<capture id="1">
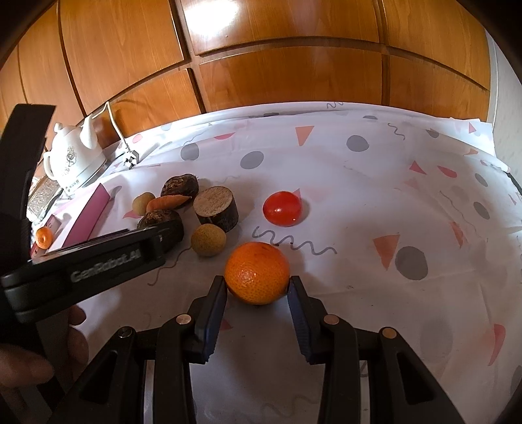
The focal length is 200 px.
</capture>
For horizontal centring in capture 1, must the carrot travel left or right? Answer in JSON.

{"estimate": "right"}

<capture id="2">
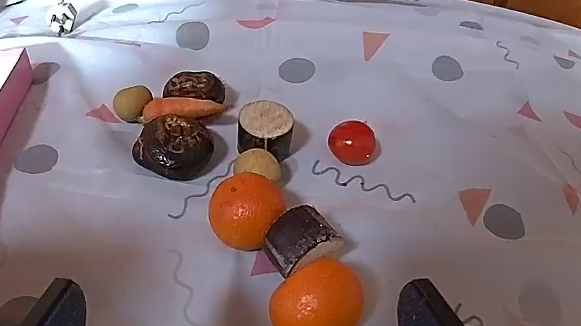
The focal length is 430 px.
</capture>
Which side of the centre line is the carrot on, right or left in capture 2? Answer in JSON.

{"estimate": "left"}

